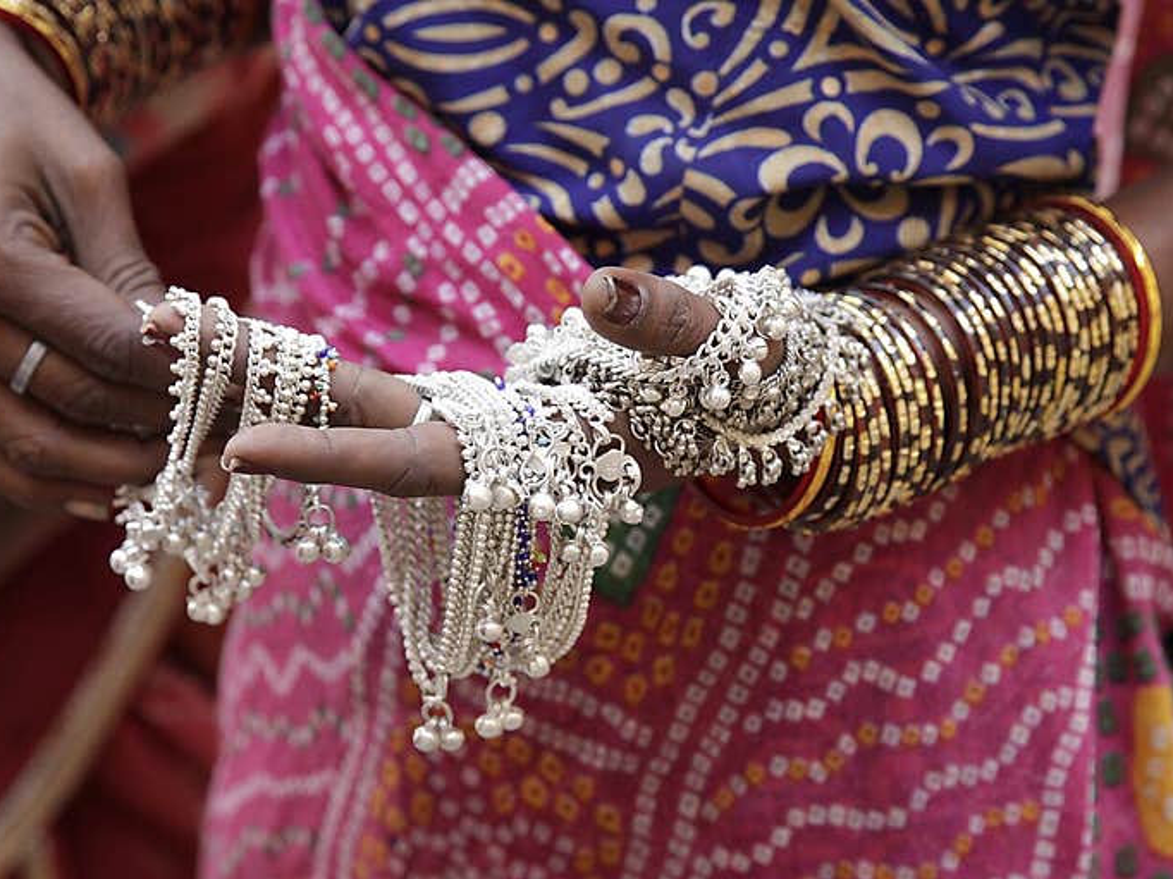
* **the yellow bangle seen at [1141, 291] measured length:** 2.5 inches
